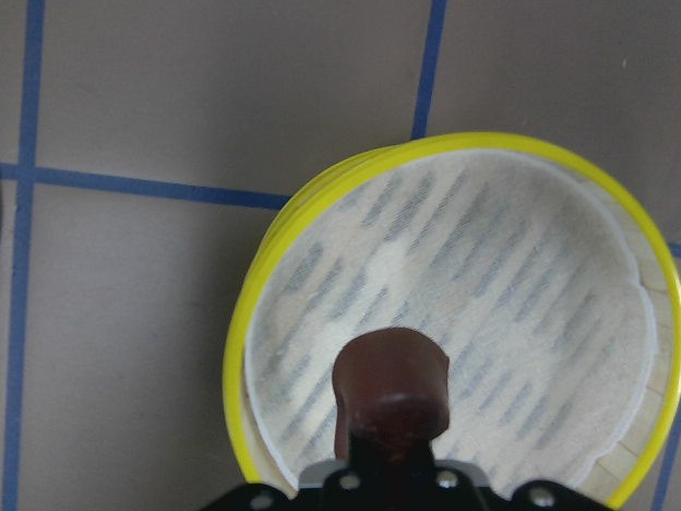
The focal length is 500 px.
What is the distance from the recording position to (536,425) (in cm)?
27.8

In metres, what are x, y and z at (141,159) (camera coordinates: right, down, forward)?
(-0.125, -0.060, 0.319)

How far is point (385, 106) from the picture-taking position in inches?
13.01

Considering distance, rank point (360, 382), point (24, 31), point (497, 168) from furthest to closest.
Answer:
point (24, 31) → point (497, 168) → point (360, 382)

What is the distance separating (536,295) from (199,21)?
256 mm

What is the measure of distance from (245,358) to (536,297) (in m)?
0.15

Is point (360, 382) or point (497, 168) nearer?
point (360, 382)

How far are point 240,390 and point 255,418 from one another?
0.04 meters

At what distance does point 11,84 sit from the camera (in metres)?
0.30

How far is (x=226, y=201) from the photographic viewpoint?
0.33 meters

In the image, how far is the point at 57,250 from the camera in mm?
322

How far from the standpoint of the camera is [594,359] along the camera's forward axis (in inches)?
10.87

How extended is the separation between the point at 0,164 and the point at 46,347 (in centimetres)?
11.9

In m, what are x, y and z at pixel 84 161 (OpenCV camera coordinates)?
(-0.159, -0.059, 0.316)

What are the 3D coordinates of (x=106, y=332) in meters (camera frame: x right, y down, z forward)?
(-0.154, 0.051, 0.333)

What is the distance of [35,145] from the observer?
311 millimetres

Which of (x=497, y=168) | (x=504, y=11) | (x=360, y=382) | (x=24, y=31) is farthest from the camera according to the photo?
(x=504, y=11)

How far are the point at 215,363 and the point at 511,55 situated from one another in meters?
0.29

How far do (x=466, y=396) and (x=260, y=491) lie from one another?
18.8 cm

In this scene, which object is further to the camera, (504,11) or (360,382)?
(504,11)

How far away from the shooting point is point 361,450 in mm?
130

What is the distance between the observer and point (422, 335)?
14.7 cm

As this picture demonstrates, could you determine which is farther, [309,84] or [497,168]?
[309,84]
